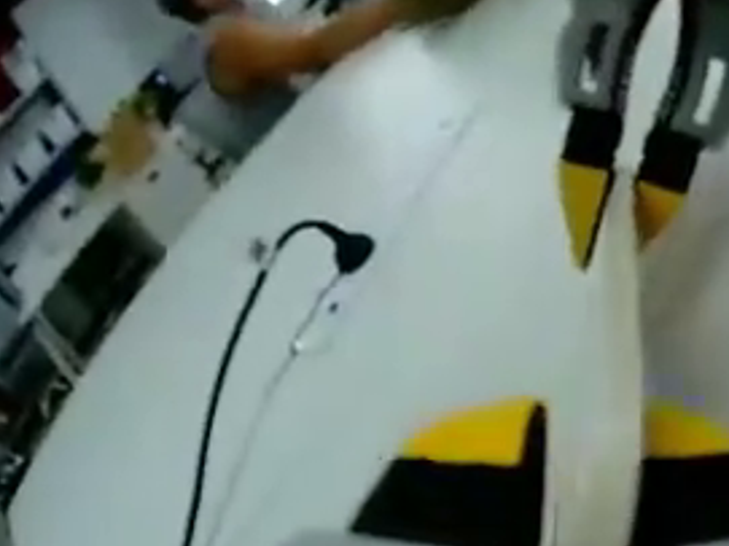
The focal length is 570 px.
Prompt: Quick one: depth of the spot at column 577, row 294?
Response: 0.270 metres

Prompt: Depth of the spot at column 418, row 294 from the viewer?
Response: 0.366 metres

Prompt: What is the direct line distance between the spot at column 577, row 294 and the spot at column 418, row 294?
Response: 0.119 metres

Prompt: Is the spot at column 283, row 367 at a shallower depth than the spot at column 614, row 477? (yes/no)
Response: no

Prompt: what depth is the spot at column 192, row 192 at
Response: 2.669 metres

Prompt: Guess how far the spot at column 224, row 426 is from the lens.
Response: 0.425 metres

Prompt: Depth reading at the spot at column 380, row 307?
Response: 0.386 metres

